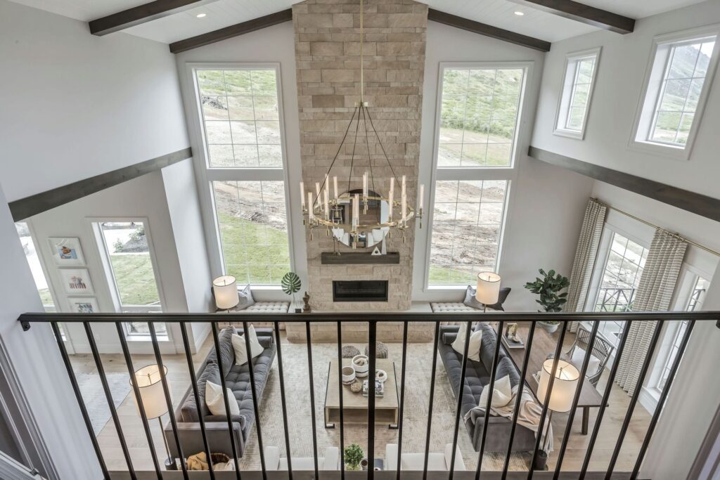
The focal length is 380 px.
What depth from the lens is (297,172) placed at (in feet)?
19.6

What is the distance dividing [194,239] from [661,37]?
610cm

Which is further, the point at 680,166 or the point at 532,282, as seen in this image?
the point at 532,282

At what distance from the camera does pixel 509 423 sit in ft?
12.5

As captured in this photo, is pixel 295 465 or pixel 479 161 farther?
pixel 479 161

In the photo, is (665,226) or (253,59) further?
(253,59)

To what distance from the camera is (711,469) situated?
157 centimetres

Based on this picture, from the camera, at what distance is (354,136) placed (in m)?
5.28

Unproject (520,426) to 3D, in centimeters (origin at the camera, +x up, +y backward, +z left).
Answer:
(-189, -383, -162)

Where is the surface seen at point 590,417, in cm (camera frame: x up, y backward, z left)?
(-217, -462, -281)

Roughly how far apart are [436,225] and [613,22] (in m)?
3.46

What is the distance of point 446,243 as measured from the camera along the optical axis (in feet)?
21.3

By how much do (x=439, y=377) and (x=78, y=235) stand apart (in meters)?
5.29

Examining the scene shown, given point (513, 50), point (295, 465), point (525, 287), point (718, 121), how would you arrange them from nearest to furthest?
point (718, 121)
point (295, 465)
point (513, 50)
point (525, 287)

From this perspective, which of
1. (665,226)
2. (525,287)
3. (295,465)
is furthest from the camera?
(525,287)

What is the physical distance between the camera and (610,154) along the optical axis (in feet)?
13.1

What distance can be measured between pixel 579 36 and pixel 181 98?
536cm

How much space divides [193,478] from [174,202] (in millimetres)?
4199

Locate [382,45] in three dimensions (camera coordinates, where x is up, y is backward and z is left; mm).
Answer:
(2542, -4945, -289)

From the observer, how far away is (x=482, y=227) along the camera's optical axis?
640 centimetres

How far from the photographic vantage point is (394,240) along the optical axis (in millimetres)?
5742

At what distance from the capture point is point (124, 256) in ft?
17.5

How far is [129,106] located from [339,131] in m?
2.50
